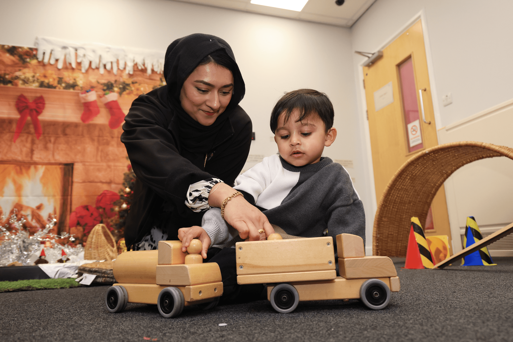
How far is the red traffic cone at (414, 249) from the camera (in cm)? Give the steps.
Opposite edges: (411, 225), (424, 268)
Real size: about 23.9 cm
Size in the image = sqrt((424 - 411)^2 + (268 - 225)^2) = 45 px
Focal length: about 340 px
Depth = focal length * real size / size in the image = 340 * 23.9 / 45 = 180.6 cm
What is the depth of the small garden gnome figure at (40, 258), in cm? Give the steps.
Opposite edges: (42, 248), (42, 264)
Real size: about 12.0 cm
Size in the image = 264 - 248 = 16 px
Depth = focal length * real size / size in the image = 340 * 12.0 / 16 = 255.0 cm
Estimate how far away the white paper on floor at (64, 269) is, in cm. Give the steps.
Opposite edges: (38, 266), (98, 261)
Real size: about 35.6 cm
Size in the image = sqrt((98 - 38)^2 + (266 - 261)^2) = 60 px
Depth = focal length * real size / size in the image = 340 * 35.6 / 60 = 201.7 cm
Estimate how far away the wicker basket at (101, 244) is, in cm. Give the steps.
Opposite edges: (101, 223), (101, 260)
Real size: about 27.4 cm
Size in the image = 260 - 223 = 37 px
Depth = focal length * real size / size in the image = 340 * 27.4 / 37 = 251.8 cm
